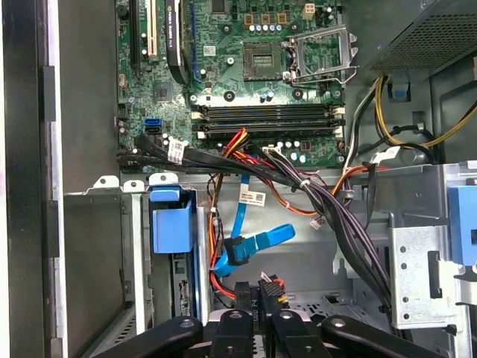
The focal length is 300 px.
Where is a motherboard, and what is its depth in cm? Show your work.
Location: (209, 68)
Endpoints: (118, 83), (343, 83)
Apparent size = 343 - 118 = 225 px
Real size ≈ 24.4 cm
Distance from the camera = focal length * real size / apparent size = 300 * 24.4 / 225 = 32.5 cm
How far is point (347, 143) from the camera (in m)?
0.328
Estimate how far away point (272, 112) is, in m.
0.313
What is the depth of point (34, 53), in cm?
16.1
